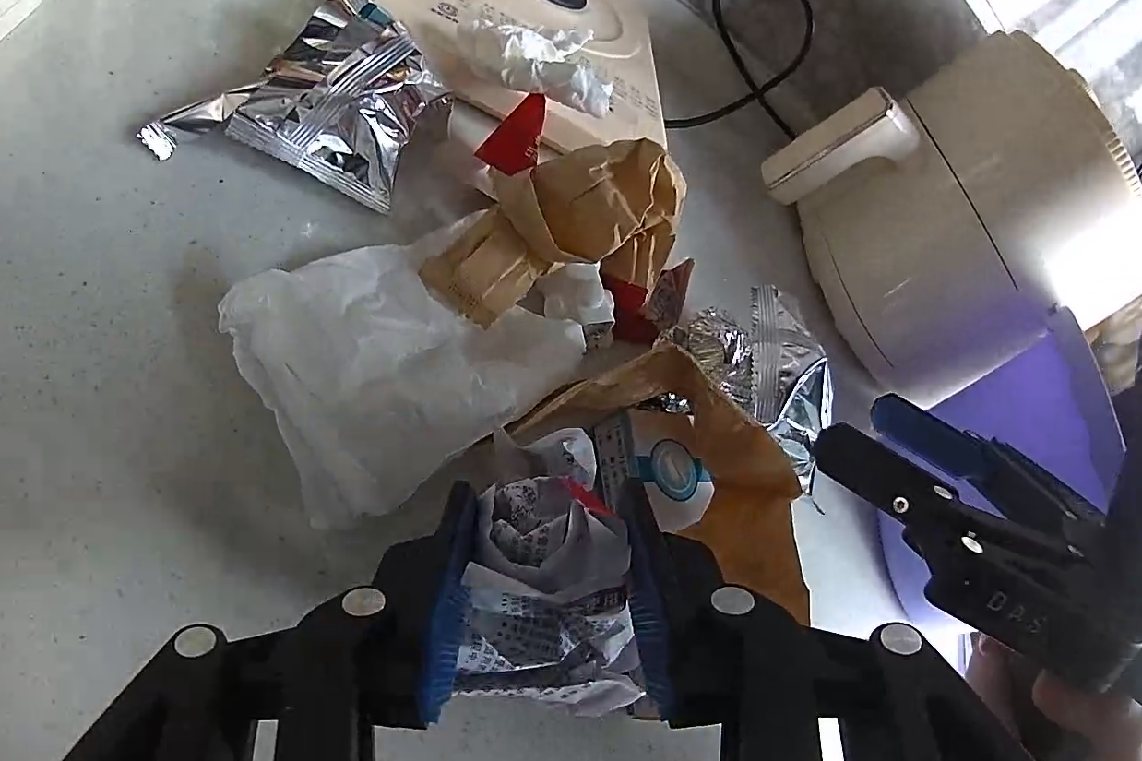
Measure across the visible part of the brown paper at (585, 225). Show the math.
Actual size ≈ 8.6 cm
Opposite edges: (425, 262), (682, 203)
Size in pixels = √((682 - 425)² + (262 - 203)²) = 264 px
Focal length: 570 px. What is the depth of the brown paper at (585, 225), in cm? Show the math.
Distance from the camera = focal length × actual size / size in pixels = 570 × 8.6 / 264 = 18.6 cm
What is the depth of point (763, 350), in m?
0.197
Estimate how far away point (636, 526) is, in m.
0.100
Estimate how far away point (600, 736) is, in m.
0.147
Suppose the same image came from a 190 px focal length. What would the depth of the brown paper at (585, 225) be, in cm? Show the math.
Distance from the camera = focal length × actual size / size in pixels = 190 × 8.6 / 264 = 6.2 cm
